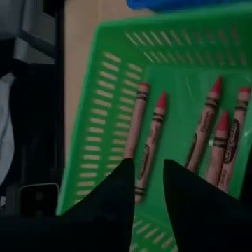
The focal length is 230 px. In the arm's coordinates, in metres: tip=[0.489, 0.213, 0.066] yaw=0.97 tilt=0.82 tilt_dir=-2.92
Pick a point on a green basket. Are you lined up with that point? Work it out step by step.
Green basket: pixel (106, 83)
Going straight down, the gripper lands at: (200, 165)
Gap right in the image ≈ -0.055 m
Gap up in the image ≈ 0.061 m
Image right, in the arm's axes = (cos(yaw), sin(yaw)) = (cos(0.97), sin(0.97)) = (0.565, 0.825)
Image up, in the arm's axes = (-sin(yaw), cos(yaw)) = (-0.825, 0.565)
Move = gap right * image right + gap up * image up = -0.055 * (0.565, 0.825) + 0.061 * (-0.825, 0.565) = (-0.081, -0.011) m
Goal = tip + move = (0.489, 0.213) + (-0.081, -0.011) = (0.408, 0.202) m
Length of the move = sqrt((-0.081)^2 + (-0.011)^2) = 0.082 m
Lined up (within 0.02 m)? 0.082 >= 0.02, so no
